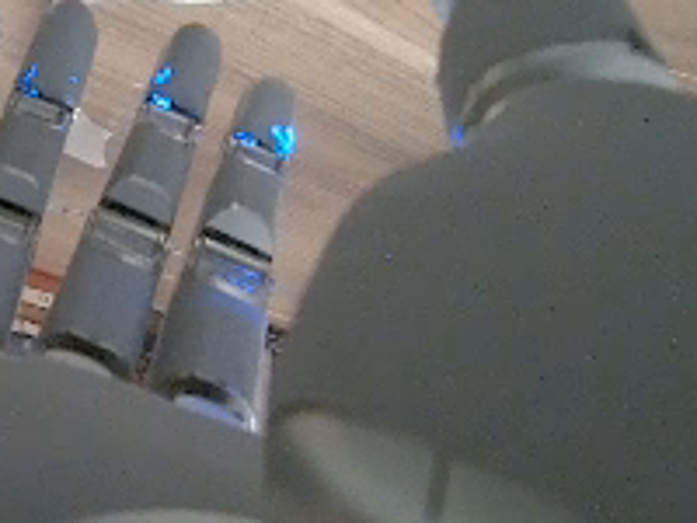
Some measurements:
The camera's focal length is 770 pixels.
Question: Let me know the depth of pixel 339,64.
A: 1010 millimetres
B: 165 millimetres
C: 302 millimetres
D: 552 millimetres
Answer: C

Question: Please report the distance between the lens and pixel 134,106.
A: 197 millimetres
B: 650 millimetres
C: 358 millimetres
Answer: C

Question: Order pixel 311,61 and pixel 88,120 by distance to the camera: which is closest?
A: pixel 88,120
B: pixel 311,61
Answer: B

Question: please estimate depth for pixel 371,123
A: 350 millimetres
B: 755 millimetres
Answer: A

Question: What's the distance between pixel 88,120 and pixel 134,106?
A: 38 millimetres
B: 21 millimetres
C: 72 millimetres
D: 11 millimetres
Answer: A

